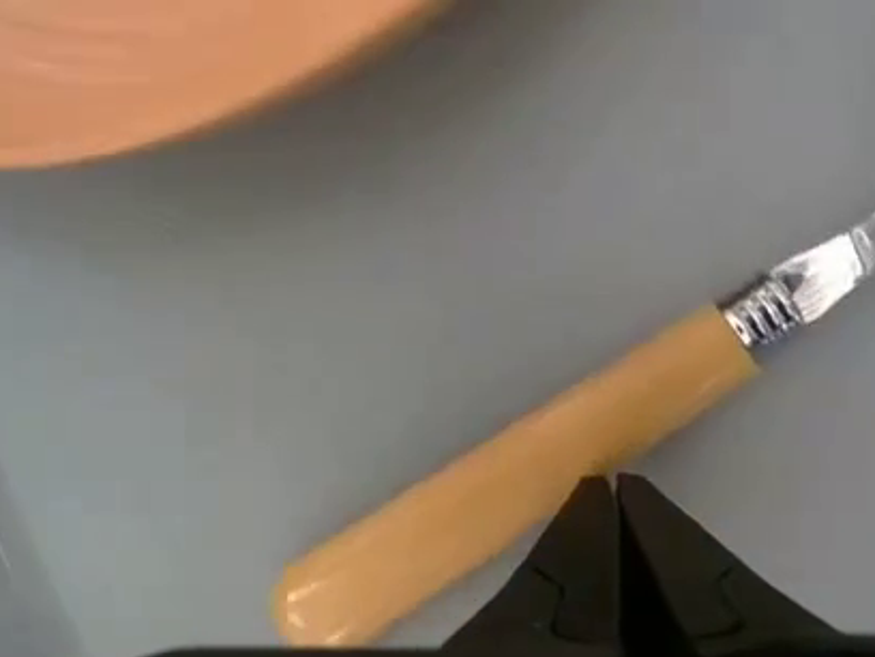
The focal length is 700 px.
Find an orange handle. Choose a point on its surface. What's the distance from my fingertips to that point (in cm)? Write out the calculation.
Where the fingertips would meet: pixel (601, 509), depth ≈ 10.9 cm
Orange handle: pixel (445, 527), depth ≈ 11.9 cm
Ahead = object depth - fingertip depth = 11.9 - 10.9 = 1.0 cm
Right of the fingertips ≈ -2.6 cm
Down from the fingertips ≈ 0.5 cm
Straight-line distance = sqrt(ahead^2 + right^2 + down^2) = sqrt(1.0^2 + (-2.6)^2 + 0.5^2) = 2.8 cm
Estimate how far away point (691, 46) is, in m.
0.113
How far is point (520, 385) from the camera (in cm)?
12.5
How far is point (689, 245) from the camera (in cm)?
11.6
